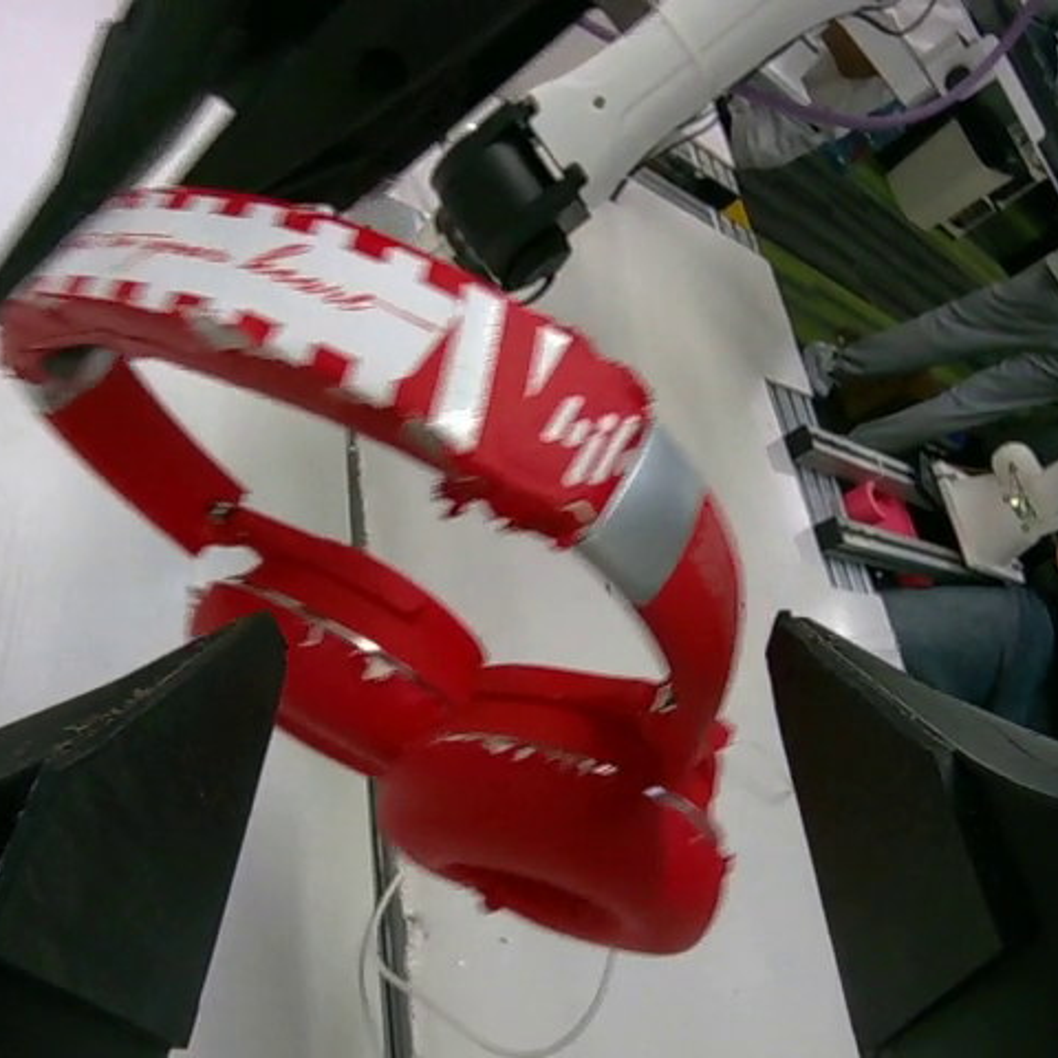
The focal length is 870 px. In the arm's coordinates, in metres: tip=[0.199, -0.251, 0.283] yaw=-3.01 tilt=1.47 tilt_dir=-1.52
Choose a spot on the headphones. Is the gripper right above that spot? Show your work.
Headphones: pixel (549, 787)
Where the gripper would land: (522, 637)
Error right in the image ≈ 0.028 m
Error up in the image ≈ -0.014 m
Image right, in the arm's axes = (cos(yaw), sin(yaw)) = (cos(-3.01), sin(-3.01)) = (-0.991, -0.131)
Image up, in the arm's axes = (-sin(yaw), cos(yaw)) = (0.131, -0.991)
Move = error right * image right + error up * image up = 0.028 * (-0.991, -0.131) + (-0.014) * (0.131, -0.991) = (-0.030, 0.010) m
Target = tip + move = (0.199, -0.251) + (-0.030, 0.010) = (0.169, -0.241) m
Length of the move = sqrt((-0.030)^2 + 0.010^2) = 0.032 m
Lined up (within 0.02 m)? 0.032 >= 0.02, so no
